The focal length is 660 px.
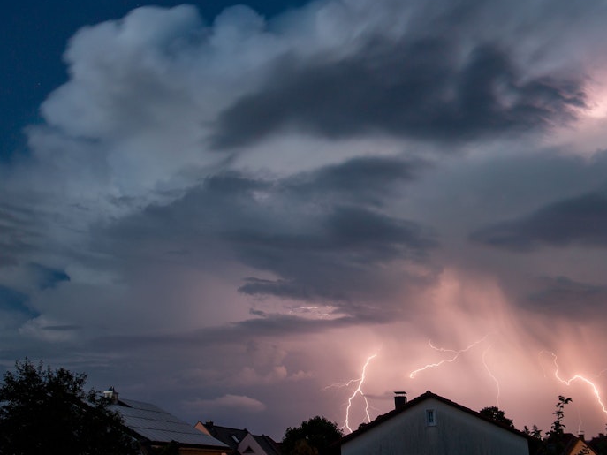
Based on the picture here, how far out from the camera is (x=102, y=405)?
52.2 feet

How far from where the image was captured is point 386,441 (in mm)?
36307

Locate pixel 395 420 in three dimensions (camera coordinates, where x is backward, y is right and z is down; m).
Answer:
(-36.55, 5.08, 10.62)

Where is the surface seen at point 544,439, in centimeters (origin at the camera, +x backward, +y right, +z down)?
(-1145, 420, 367)

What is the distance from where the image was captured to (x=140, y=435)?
3041 cm

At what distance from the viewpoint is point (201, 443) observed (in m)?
35.8

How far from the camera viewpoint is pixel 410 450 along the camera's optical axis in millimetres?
35867

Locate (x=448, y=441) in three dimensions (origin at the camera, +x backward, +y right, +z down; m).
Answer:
(-35.69, 7.84, 11.49)

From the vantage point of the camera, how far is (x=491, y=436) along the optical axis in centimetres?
3580

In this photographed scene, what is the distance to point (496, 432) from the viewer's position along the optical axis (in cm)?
3591

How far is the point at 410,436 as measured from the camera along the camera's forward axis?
36.1 meters

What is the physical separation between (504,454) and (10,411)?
27986mm

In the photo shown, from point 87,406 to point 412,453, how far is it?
24274mm

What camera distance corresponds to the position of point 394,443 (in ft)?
119
